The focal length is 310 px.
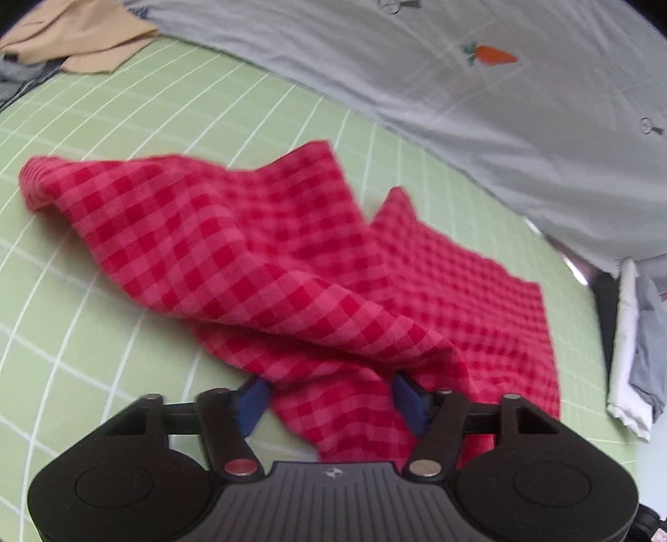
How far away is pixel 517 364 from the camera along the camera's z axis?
0.254 meters

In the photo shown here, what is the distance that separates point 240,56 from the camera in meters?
0.295

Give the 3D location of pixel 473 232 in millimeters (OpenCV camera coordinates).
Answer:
(169, -86, 342)

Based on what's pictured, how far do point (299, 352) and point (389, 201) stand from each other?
16.4 cm

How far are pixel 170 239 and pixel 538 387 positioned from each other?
33.1cm

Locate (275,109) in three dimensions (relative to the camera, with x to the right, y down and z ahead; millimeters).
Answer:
(-60, -202, 275)

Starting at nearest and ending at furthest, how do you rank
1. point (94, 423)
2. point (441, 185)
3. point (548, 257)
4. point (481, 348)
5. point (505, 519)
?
point (505, 519) → point (94, 423) → point (481, 348) → point (441, 185) → point (548, 257)

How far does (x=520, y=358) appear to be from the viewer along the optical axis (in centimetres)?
25.4

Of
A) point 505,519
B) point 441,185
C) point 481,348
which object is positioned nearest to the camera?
point 505,519

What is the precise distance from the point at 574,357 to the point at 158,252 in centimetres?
52.1

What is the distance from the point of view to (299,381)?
146 millimetres

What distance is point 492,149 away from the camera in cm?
37.9

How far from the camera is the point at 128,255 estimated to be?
0.432 ft

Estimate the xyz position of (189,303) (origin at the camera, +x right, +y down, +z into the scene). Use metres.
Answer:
(-0.067, 0.000, 0.136)

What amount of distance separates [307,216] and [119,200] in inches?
4.58

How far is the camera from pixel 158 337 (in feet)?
0.486

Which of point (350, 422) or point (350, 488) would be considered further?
point (350, 422)

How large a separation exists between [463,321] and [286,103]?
0.287 metres

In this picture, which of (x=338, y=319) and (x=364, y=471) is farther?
(x=338, y=319)

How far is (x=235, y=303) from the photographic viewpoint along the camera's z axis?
13.3 centimetres

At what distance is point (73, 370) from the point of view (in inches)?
4.62

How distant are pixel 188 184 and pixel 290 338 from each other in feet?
0.318
